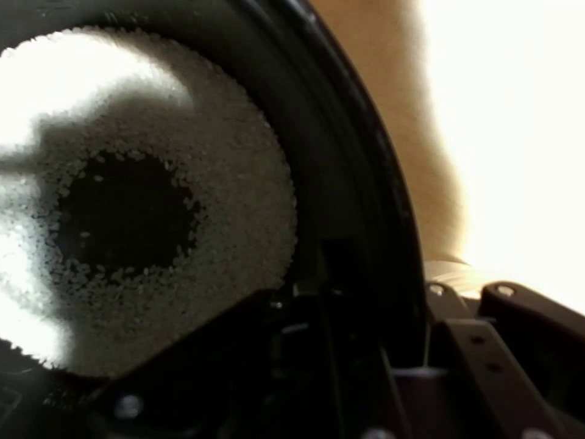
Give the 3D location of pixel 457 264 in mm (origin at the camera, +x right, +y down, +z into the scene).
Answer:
(99, 27, 278)

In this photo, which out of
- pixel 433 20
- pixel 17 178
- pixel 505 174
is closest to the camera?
pixel 17 178

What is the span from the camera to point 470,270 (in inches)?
10.86

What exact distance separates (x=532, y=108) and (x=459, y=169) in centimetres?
5.1

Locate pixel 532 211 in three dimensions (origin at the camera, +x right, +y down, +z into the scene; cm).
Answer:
(14.2, -0.4, 27.5)

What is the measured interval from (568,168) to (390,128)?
107 mm

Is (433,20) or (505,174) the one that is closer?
(433,20)

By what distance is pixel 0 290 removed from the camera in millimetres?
220

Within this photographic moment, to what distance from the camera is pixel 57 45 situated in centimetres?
19.6

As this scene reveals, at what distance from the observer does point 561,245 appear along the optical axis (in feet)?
0.924

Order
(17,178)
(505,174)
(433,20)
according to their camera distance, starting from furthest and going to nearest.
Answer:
1. (505,174)
2. (433,20)
3. (17,178)

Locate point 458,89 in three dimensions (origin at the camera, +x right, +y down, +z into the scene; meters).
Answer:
(0.092, -0.072, 0.256)

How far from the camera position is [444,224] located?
0.895 feet

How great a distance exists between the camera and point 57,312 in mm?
227

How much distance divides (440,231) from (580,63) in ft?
0.387

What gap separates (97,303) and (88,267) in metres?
0.020

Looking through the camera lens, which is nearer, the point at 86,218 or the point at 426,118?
the point at 86,218

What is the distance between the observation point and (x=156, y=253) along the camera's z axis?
23.0cm

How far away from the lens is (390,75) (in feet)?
0.823

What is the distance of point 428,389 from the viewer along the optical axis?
9.3 centimetres

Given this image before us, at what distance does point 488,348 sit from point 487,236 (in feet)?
0.640

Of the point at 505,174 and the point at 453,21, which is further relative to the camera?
the point at 505,174
